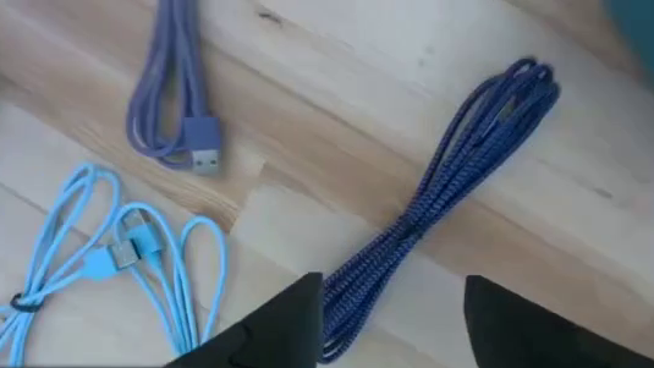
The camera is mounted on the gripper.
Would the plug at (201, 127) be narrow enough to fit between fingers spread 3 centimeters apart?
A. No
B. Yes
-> B
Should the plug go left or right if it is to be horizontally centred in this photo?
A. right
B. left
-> A
